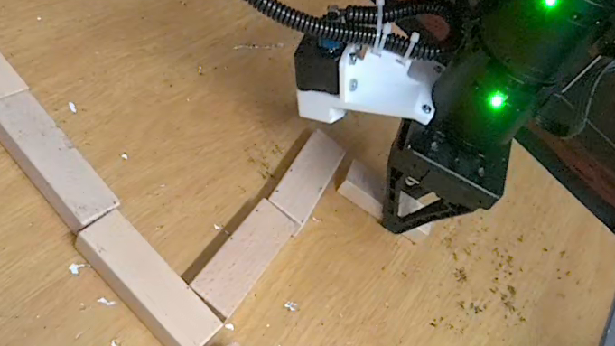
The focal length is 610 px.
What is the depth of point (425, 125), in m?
0.375
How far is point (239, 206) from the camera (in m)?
0.415
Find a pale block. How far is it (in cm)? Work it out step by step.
Pixel: (119, 251)
Endpoints: (92, 225), (203, 345)
Size in the image = sqrt((203 - 92)**2 + (345 - 225)**2) = 163 px
Real size ~ 8.9 cm
Depth = focal length * real size / size in the image = 610 * 8.9 / 163 = 33.3 cm
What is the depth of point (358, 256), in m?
0.438
